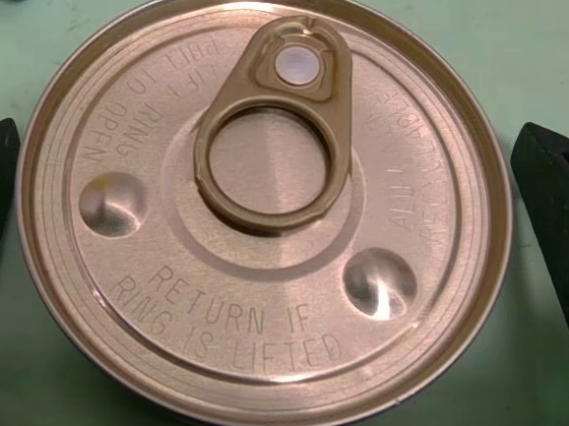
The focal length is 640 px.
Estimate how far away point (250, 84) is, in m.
0.11
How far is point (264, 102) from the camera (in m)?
0.11
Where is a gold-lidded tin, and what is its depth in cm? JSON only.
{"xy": [263, 201], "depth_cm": 10.5}
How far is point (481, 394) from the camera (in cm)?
11.8
